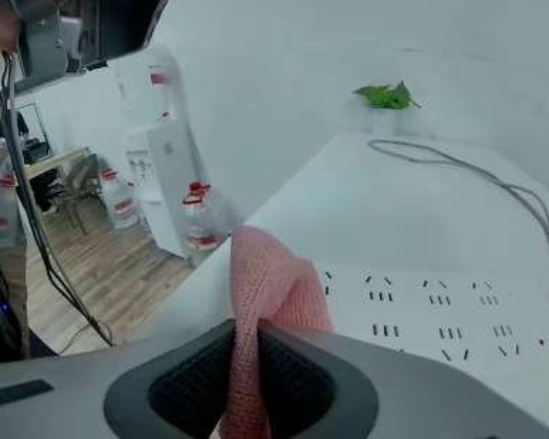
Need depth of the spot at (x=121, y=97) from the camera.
90.1cm
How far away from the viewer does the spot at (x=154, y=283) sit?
120.7cm
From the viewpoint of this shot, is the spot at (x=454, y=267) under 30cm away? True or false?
true
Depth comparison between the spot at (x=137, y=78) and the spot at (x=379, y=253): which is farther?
the spot at (x=137, y=78)
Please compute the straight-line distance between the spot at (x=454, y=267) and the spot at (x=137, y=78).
134.1cm
